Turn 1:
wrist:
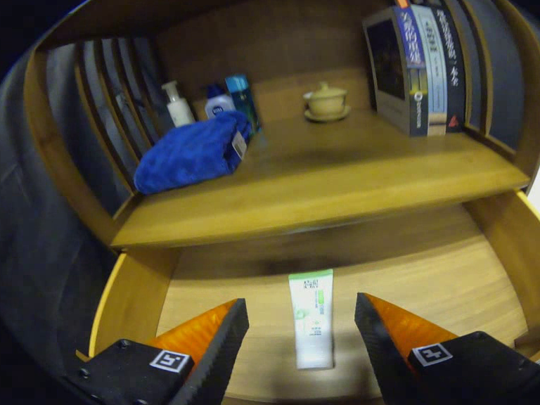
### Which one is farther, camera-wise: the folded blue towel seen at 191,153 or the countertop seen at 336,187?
folded blue towel

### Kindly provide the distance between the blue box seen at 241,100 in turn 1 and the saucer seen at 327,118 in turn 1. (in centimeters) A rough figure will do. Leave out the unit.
17

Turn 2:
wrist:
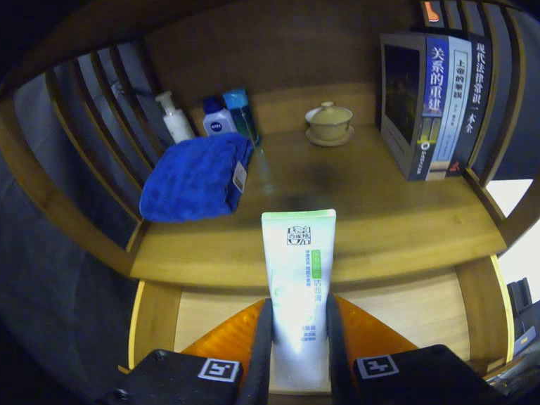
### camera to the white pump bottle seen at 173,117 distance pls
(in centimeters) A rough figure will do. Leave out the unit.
41

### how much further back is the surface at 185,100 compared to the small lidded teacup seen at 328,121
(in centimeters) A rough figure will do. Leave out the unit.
6

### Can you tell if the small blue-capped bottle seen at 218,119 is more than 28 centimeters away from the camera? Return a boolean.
true

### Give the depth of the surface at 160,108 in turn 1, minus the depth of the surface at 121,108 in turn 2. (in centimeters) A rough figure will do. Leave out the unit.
12

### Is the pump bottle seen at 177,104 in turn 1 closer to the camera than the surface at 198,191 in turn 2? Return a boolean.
false

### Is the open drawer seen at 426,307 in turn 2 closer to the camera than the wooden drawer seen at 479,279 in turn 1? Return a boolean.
false

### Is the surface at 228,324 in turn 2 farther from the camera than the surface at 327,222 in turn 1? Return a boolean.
false

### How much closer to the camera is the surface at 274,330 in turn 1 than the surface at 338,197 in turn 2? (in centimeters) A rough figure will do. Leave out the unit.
9

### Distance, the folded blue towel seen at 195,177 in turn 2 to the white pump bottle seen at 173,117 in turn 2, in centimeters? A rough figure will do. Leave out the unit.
19

